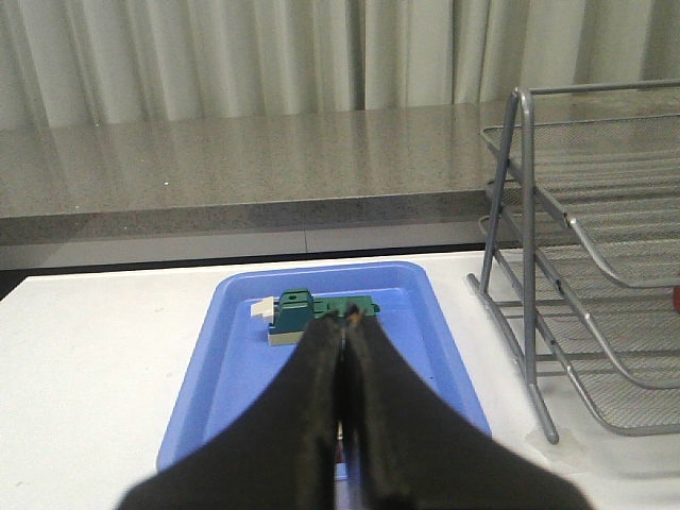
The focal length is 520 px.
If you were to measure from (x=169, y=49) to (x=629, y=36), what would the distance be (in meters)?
1.04

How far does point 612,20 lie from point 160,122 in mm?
1077

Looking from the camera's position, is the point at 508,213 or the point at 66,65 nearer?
the point at 508,213

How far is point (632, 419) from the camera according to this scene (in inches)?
17.33

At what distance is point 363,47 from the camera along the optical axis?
1192mm

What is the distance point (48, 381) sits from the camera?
0.55 meters

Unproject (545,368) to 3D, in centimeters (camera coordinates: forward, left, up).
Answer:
(52.2, -20.4, -13.6)

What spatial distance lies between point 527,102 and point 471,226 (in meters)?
0.33

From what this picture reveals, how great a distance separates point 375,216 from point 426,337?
0.759ft

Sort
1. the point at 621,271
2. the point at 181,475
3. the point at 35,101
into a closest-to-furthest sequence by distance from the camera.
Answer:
the point at 181,475, the point at 621,271, the point at 35,101

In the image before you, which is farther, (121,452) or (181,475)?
(121,452)

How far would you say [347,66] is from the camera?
1186mm

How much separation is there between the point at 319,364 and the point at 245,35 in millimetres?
1198

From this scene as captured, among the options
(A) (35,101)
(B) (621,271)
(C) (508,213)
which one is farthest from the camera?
(A) (35,101)

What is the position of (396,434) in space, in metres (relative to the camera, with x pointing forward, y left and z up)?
(0.070, -0.007, -0.027)

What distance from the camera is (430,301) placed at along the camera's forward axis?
591 millimetres

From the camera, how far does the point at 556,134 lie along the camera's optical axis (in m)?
0.64

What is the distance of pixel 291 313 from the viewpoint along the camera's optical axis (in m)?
0.56

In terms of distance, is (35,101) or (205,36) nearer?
(205,36)

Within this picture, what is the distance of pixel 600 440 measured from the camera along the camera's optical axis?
43.8 cm

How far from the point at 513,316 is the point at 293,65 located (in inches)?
31.98

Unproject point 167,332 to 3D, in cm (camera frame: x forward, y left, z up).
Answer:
(62.1, 20.6, -11.9)

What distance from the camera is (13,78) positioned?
125.4 centimetres
